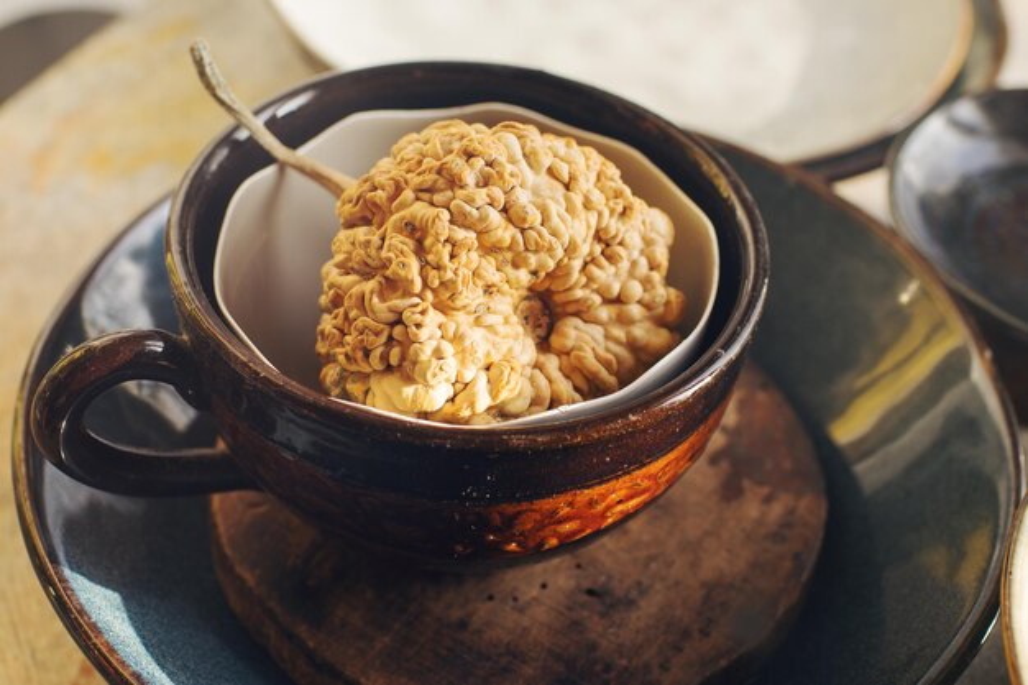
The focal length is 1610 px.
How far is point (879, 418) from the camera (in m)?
0.385
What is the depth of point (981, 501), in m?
0.351
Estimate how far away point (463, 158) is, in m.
0.318
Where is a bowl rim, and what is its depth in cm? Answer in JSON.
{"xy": [447, 432], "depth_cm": 29.4}
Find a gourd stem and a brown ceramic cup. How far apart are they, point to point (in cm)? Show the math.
Gourd stem: at (260, 128), depth: about 34.4 cm
Brown ceramic cup: at (398, 452), depth: about 29.6 cm
Offset in the image plane: about 7.3 cm
Depth offset = 34.4 - 29.6 = 4.8 cm
Distance = sqrt(offset in the image plane^2 + depth offset^2) = sqrt(7.3^2 + 4.8^2) = 8.7 cm
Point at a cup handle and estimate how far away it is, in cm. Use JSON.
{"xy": [120, 459], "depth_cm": 32.8}
